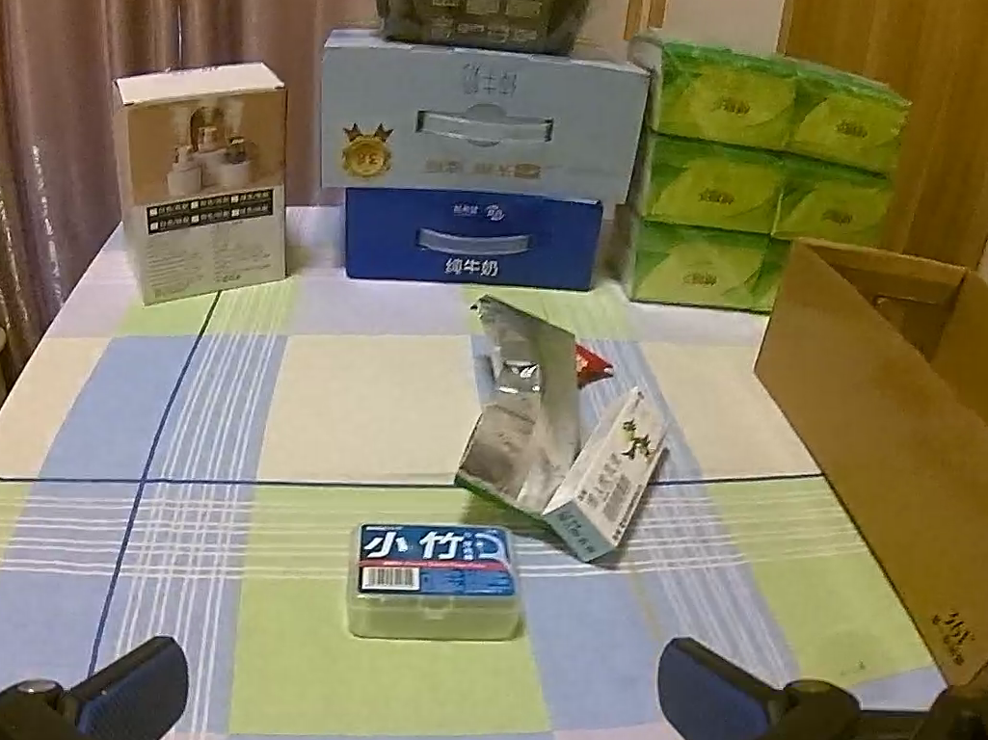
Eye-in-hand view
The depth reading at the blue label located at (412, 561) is 35 cm.
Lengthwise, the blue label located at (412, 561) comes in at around 8 cm.
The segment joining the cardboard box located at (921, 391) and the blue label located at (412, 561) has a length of 32 cm.
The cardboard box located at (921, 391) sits 36 cm from the camera.
